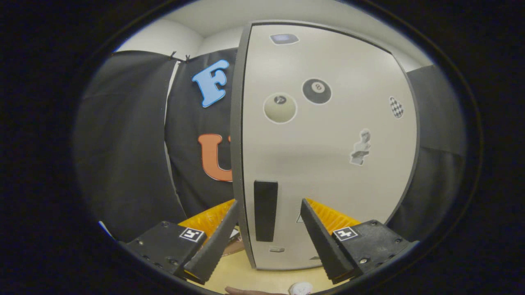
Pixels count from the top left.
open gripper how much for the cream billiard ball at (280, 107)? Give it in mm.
Around 50 mm

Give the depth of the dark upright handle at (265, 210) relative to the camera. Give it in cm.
Around 22 cm

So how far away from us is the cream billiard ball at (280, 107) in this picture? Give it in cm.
Around 19 cm

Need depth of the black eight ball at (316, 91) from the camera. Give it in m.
Around 0.17 m

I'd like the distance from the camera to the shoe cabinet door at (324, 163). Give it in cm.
Around 20 cm

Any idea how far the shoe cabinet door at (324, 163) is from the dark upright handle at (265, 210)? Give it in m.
Around 0.14 m

